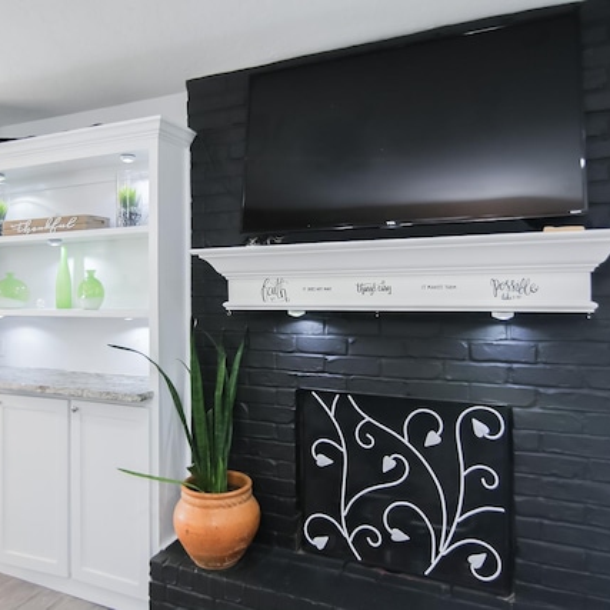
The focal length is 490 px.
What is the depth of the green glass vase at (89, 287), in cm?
234.2
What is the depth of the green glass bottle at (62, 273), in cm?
240.0
